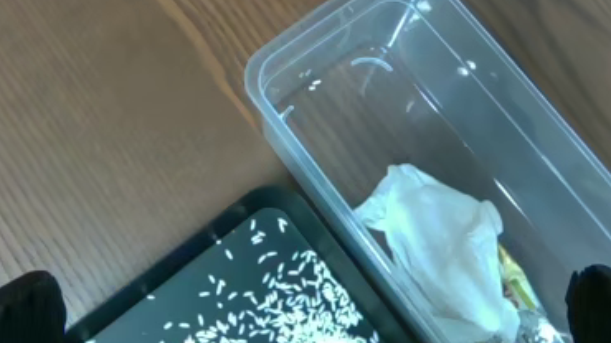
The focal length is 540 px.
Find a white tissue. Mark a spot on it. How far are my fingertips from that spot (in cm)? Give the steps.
Where the fingertips would meet: pixel (311, 296), depth: about 9.5 cm
White tissue: pixel (440, 225), depth: about 35.8 cm
Ahead = object depth - fingertip depth = 35.8 - 9.5 = 26.3 cm
Right of the fingertips: about 8.4 cm
Down from the fingertips: about 4.5 cm
Straight-line distance = sqrt(ahead^2 + right^2 + down^2) = sqrt(26.3^2 + 8.4^2 + 4.5^2) = 28.0 cm
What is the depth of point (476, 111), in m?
0.390
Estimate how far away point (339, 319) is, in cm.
35.0
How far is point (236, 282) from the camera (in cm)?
34.8
